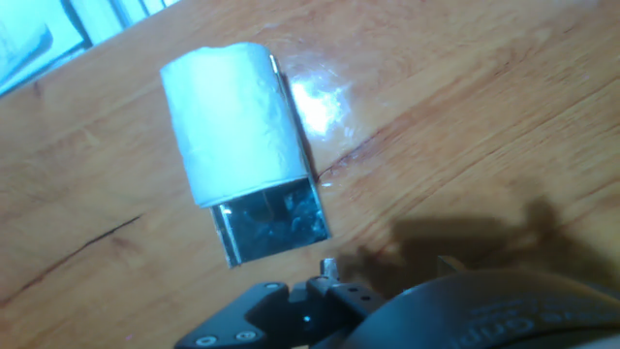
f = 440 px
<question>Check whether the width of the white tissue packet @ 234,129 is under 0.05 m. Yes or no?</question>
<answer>No</answer>
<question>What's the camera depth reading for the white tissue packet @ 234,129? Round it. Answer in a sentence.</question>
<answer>That's 0.32 m.</answer>
